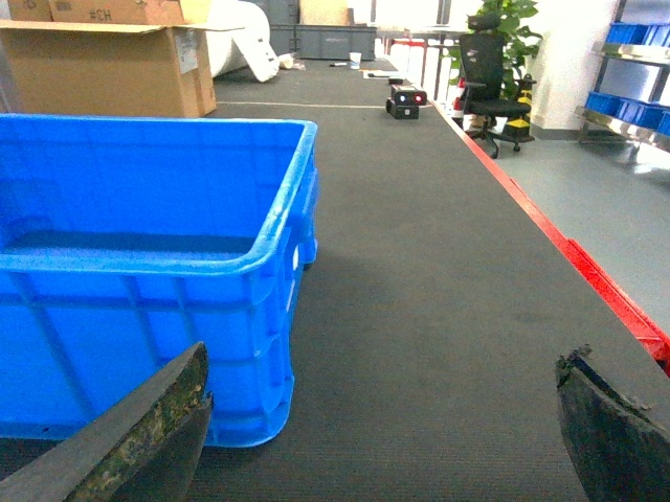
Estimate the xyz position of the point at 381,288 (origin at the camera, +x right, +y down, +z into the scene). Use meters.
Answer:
(0.047, 0.035, 0.507)

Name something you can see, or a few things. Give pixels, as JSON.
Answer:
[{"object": "plant", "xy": [517, 44]}]

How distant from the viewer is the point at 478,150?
40.66 inches

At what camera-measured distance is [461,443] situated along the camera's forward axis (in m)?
0.33

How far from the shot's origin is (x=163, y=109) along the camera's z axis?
1.12 m

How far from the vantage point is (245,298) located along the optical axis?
24.5 cm

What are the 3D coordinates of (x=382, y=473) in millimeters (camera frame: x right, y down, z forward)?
(29, 159, 309)

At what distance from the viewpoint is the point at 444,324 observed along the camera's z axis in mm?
450

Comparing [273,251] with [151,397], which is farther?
[273,251]

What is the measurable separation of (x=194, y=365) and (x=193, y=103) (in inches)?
49.39

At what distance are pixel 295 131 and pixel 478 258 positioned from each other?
0.30 meters

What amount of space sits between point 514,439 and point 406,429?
86 mm

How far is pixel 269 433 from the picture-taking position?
0.32 meters

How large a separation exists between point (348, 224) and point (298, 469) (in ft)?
1.34

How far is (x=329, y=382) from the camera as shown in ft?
1.24

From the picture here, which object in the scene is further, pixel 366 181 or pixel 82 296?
pixel 366 181

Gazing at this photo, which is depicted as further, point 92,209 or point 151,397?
point 92,209

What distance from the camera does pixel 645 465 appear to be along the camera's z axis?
0.242ft
